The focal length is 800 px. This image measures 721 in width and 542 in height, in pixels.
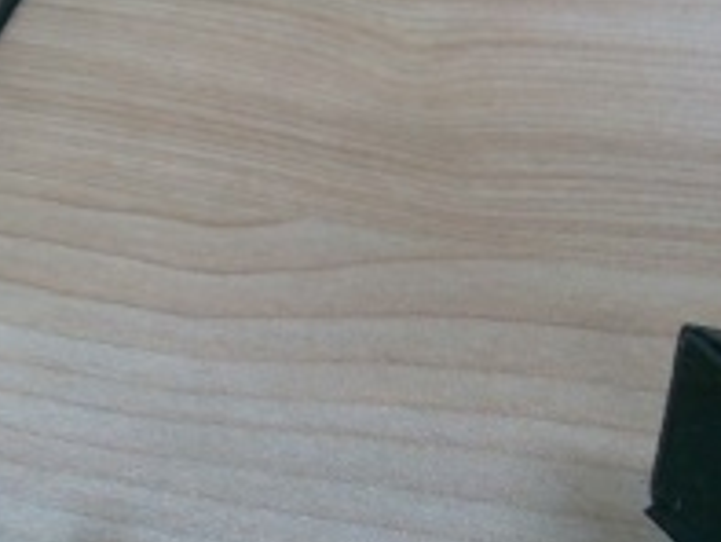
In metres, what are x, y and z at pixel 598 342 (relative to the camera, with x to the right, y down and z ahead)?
(0.036, 0.011, 0.128)

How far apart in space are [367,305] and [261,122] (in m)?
0.045

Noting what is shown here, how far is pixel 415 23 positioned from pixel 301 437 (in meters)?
0.093

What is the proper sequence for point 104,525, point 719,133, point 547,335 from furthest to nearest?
point 719,133, point 547,335, point 104,525

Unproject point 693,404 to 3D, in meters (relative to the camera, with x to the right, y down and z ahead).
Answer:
(0.035, 0.014, 0.089)

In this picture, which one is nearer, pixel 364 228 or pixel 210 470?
pixel 210 470

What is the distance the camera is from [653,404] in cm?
12.3

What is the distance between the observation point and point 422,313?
5.10 inches

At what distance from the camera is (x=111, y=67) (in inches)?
6.29

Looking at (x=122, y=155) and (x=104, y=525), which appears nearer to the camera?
(x=104, y=525)

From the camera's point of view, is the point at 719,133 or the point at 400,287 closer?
the point at 400,287

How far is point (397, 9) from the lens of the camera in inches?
6.73

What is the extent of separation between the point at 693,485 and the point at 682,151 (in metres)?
0.077

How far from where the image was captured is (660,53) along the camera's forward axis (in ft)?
0.541

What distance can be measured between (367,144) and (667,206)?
0.171 ft

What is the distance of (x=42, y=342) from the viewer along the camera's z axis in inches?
4.87

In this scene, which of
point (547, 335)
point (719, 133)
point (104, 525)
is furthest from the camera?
point (719, 133)

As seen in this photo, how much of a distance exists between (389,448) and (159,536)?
0.116 ft

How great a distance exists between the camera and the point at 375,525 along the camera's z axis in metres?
0.110

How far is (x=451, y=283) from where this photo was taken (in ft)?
0.437

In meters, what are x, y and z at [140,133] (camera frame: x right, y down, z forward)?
(-0.042, -0.026, 0.150)

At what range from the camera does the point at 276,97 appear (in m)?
0.156
